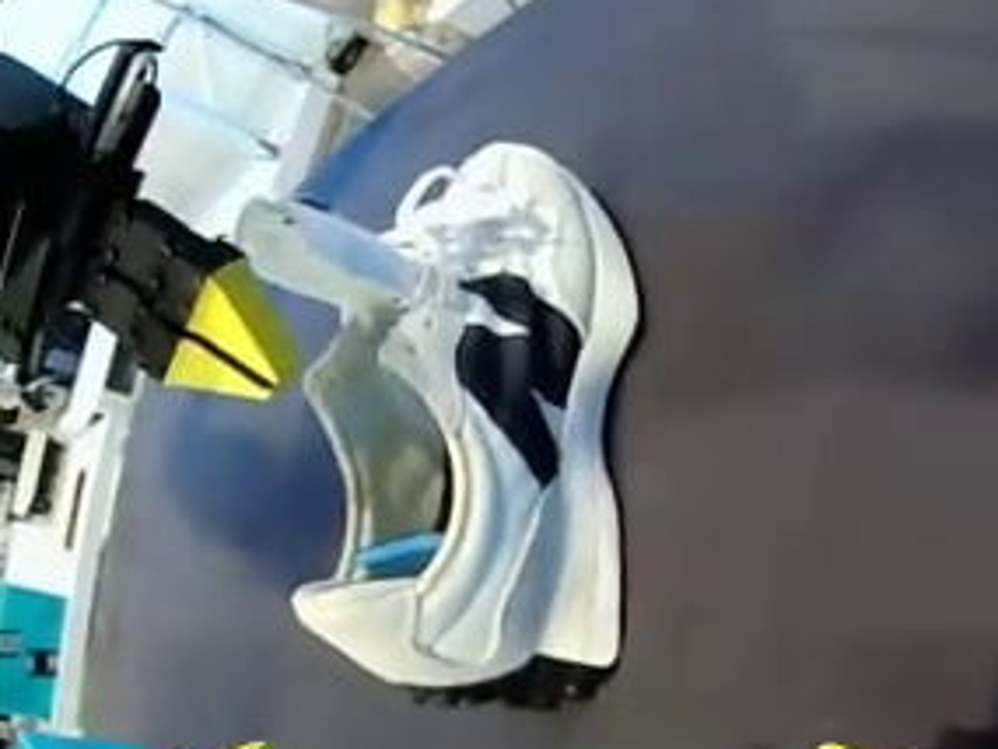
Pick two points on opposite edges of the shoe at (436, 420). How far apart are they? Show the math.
Real size ≈ 12.2 cm
Edges: (322, 415), (605, 429)
Size in the image = √((605 − 322)² + (429 − 415)²) = 283 px
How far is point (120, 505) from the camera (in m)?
0.969
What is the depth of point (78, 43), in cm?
159.7
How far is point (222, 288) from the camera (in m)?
0.201
